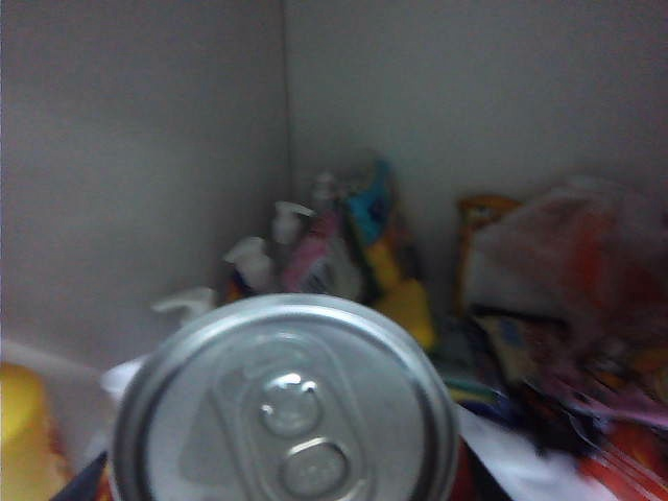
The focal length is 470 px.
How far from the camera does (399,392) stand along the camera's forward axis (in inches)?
3.43

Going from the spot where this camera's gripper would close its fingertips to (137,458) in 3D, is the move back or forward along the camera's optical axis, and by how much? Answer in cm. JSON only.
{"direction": "back", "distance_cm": 2.1}

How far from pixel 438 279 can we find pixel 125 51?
1.610 ft

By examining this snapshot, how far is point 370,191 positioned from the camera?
21.35 inches

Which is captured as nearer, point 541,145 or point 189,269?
point 189,269

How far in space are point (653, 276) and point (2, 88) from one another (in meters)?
0.559

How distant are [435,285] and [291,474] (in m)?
0.624

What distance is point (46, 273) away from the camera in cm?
26.8

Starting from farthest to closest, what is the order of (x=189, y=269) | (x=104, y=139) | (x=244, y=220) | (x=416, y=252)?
(x=416, y=252), (x=244, y=220), (x=189, y=269), (x=104, y=139)

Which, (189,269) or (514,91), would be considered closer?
(189,269)

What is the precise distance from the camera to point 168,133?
37.5 cm

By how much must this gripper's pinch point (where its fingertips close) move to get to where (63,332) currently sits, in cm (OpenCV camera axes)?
(-15.7, 1.3, 19.0)

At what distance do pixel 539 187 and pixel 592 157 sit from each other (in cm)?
6.5

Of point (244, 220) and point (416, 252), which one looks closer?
point (244, 220)

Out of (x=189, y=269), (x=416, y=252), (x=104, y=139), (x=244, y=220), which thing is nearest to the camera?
(x=104, y=139)

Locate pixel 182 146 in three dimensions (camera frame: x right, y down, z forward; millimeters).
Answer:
(-131, -85, 394)

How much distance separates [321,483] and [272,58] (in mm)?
546

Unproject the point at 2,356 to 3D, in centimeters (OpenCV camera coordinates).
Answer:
(-17.7, 5.6, 24.9)

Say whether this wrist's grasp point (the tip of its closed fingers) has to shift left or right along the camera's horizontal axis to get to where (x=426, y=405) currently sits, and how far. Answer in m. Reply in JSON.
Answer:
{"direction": "right", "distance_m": 0.025}

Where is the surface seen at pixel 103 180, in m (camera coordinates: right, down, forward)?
(-0.153, -0.045, 0.309)

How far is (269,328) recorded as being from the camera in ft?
0.290

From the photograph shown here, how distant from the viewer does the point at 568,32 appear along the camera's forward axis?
1.669 feet

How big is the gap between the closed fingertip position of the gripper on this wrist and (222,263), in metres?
0.402

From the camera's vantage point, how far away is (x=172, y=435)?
0.255 feet

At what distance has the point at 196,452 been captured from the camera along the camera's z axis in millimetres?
78

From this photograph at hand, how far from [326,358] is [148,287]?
12.27 inches

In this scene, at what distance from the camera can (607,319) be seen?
432mm
